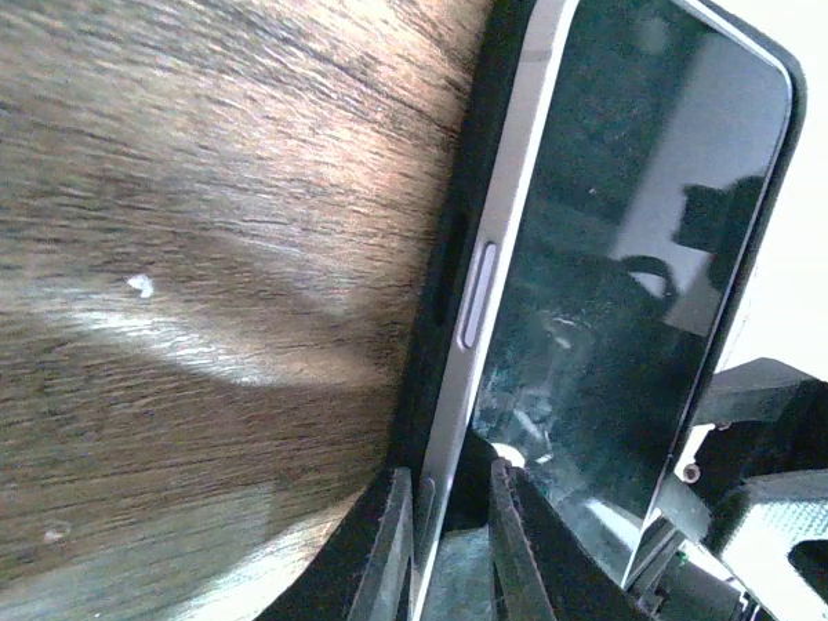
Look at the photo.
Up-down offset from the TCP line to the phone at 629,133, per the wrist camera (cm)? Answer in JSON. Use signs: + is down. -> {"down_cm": -5.8}
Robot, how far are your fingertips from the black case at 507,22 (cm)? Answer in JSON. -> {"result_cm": 7.9}
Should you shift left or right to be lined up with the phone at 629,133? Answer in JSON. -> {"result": "right"}
